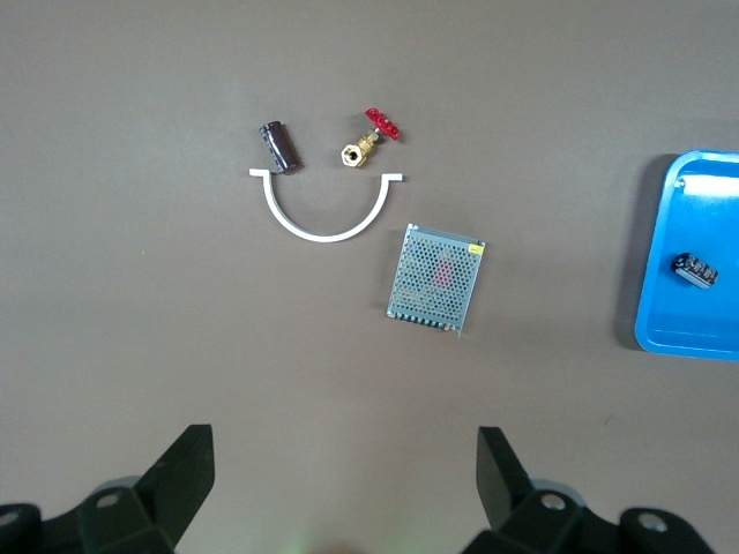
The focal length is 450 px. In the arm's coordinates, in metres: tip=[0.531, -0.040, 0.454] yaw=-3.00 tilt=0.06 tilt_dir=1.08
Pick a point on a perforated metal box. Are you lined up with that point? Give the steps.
Perforated metal box: pixel (440, 262)
Where the gripper would land: (378, 280)
Error right in the image ≈ 0.082 m
Error up in the image ≈ 0.027 m
Image right, in the arm's axes = (cos(yaw), sin(yaw)) = (cos(-3.00), sin(-3.00)) = (-0.990, -0.141)
Image up, in the arm's axes = (-sin(yaw), cos(yaw)) = (0.141, -0.990)
Move = error right * image right + error up * image up = 0.082 * (-0.990, -0.141) + 0.027 * (0.141, -0.990) = (-0.077, -0.038) m
Goal = tip + move = (0.531, -0.040) + (-0.077, -0.038) = (0.454, -0.078) m
Distance to move = sqrt((-0.077)^2 + (-0.038)^2) = 0.086 m
Lined up (within 0.02 m)? 0.086 >= 0.02, so no
